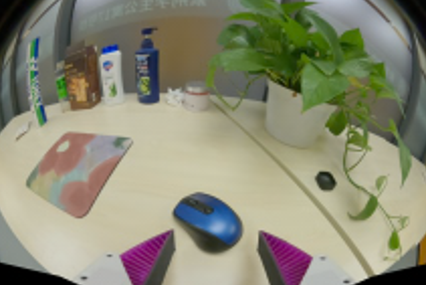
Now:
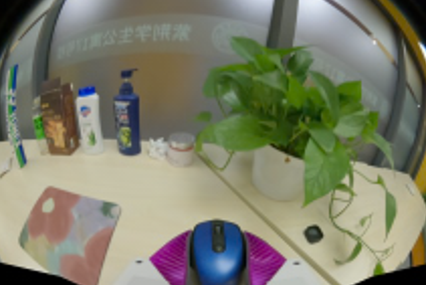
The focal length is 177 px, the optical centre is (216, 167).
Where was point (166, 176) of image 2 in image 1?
[181, 118]
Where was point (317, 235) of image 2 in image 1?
[330, 182]
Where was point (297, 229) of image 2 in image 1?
[309, 174]
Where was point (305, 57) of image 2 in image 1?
[311, 13]
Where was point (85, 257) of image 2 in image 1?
[88, 182]
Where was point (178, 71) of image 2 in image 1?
[197, 32]
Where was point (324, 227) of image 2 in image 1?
[337, 176]
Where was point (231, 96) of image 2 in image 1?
[239, 38]
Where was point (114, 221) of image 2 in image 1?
[123, 151]
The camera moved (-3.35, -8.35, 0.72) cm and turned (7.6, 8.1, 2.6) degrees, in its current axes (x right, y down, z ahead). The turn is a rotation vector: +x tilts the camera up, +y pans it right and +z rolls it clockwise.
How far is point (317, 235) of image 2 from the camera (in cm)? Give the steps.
Match in image 1: (330, 182)
Lens distortion: too large to triangulate
Depth by eye ≈ 30.4 cm
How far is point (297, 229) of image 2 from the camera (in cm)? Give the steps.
Match in image 1: (309, 174)
Lens distortion: too large to triangulate
Depth by eye ≈ 33.8 cm
